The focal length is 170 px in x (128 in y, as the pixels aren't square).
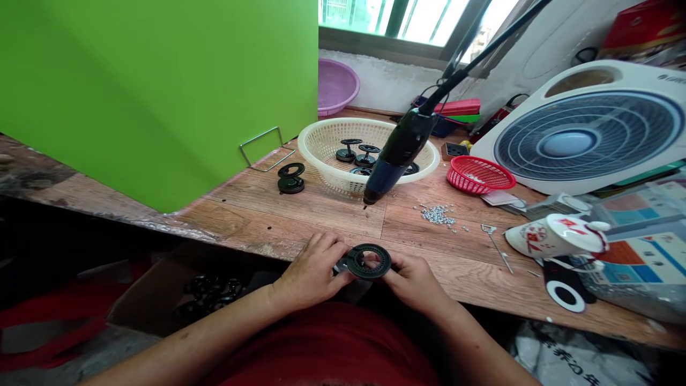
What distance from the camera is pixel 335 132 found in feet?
1.616

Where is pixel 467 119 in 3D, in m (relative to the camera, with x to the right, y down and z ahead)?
(0.449, -0.359, 0.627)

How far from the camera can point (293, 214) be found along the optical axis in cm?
35.6

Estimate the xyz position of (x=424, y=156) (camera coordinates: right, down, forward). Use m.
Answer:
(0.191, -0.116, 0.417)

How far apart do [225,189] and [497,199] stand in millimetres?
679

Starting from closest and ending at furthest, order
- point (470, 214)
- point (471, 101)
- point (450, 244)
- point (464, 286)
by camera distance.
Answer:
1. point (464, 286)
2. point (450, 244)
3. point (470, 214)
4. point (471, 101)

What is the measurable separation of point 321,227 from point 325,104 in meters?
0.725

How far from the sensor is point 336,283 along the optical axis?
22.9 centimetres

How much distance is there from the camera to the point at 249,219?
335 millimetres

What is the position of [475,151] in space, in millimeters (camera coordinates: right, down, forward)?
(444, -186, 580)

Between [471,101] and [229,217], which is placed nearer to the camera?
[229,217]

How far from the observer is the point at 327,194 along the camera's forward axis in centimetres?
41.0

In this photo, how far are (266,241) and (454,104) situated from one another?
0.887 m

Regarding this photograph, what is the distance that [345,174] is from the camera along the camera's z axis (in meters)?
0.305

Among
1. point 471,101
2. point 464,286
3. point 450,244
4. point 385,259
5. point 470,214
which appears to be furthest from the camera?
point 471,101

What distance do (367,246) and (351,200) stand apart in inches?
7.18

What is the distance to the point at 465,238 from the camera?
1.203ft

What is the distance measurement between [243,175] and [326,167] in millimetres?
243

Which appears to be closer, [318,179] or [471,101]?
[318,179]

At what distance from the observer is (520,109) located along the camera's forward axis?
462 millimetres

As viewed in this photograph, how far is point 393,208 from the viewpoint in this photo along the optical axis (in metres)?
0.403

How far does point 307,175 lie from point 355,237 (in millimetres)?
244

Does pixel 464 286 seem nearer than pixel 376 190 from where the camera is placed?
No
